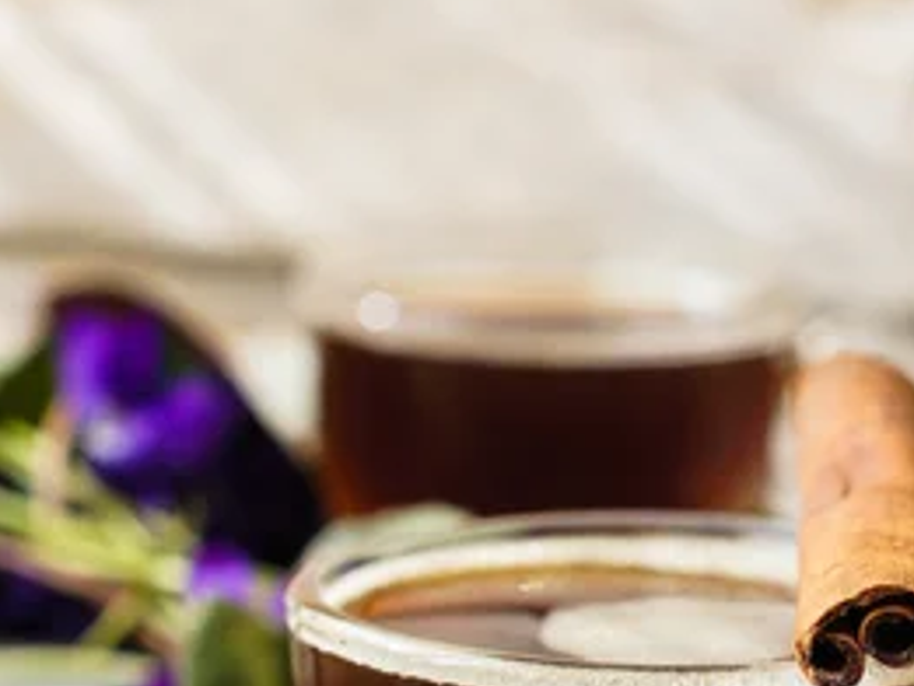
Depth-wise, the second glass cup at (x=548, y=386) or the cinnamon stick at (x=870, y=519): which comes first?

the cinnamon stick

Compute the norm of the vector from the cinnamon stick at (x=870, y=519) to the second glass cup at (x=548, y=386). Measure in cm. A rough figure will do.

17 centimeters

